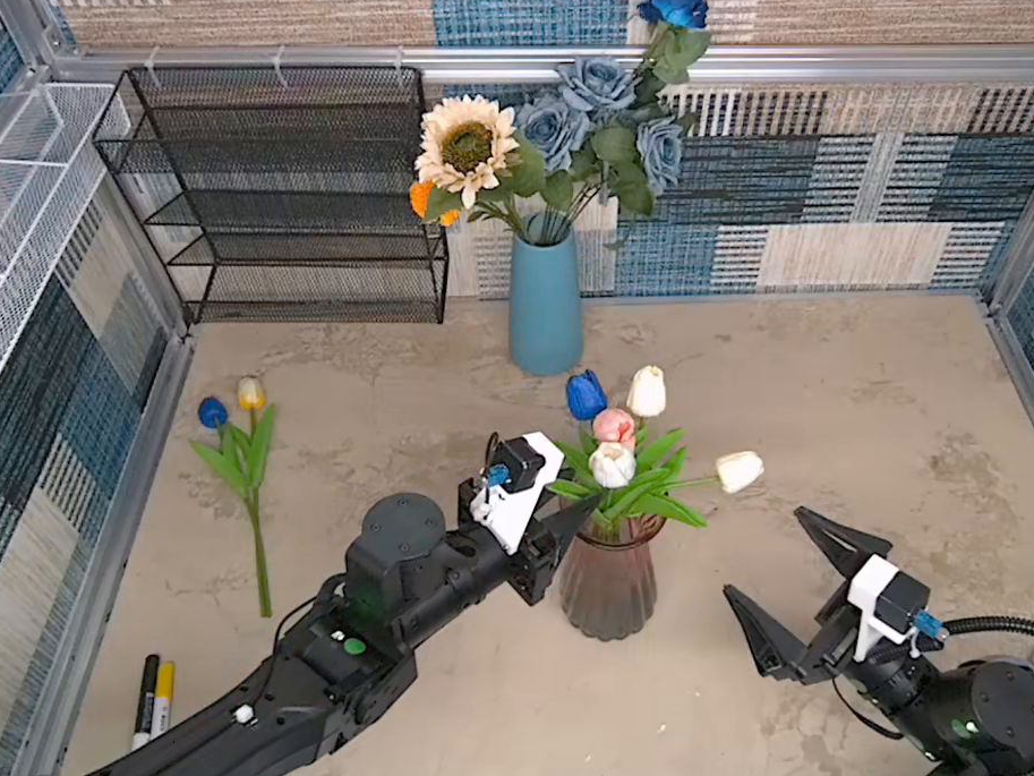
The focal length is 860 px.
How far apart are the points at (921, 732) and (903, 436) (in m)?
0.52
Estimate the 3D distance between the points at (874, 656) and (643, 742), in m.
0.28
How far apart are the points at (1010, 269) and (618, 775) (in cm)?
90.4
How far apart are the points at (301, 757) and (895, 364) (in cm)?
92.2
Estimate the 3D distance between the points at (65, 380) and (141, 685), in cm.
36.2
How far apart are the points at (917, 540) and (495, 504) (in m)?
0.60
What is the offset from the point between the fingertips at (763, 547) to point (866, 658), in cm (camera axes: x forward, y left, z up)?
-5.1, -6.9, -7.7
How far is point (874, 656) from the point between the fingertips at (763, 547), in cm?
11.8
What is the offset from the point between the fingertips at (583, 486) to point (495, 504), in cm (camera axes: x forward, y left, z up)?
-11.5, 6.9, 0.0
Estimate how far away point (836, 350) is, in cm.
119.8
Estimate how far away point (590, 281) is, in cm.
126.5
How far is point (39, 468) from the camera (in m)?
0.94
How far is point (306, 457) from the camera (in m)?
1.07
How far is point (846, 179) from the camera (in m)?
1.15
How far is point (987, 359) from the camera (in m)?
1.18
